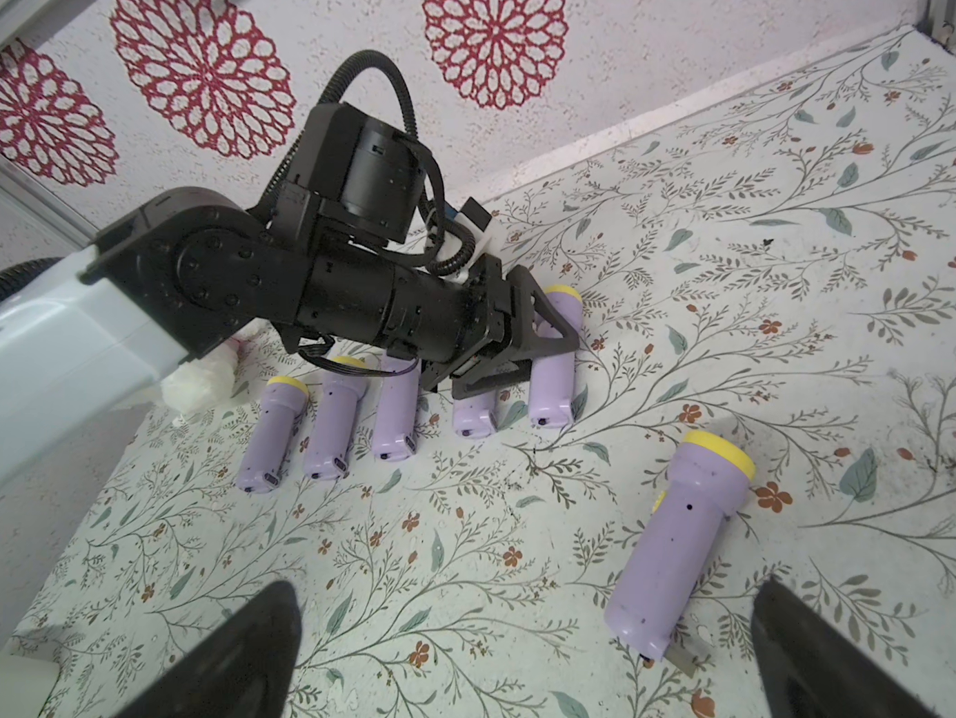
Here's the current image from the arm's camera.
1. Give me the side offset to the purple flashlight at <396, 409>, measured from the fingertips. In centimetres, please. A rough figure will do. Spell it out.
left: thirteen centimetres
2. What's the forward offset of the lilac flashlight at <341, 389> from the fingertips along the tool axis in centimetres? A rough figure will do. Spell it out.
thirty-six centimetres
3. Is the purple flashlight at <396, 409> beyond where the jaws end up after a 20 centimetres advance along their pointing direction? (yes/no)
yes
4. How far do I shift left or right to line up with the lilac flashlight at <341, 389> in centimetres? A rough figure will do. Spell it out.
left: twenty centimetres
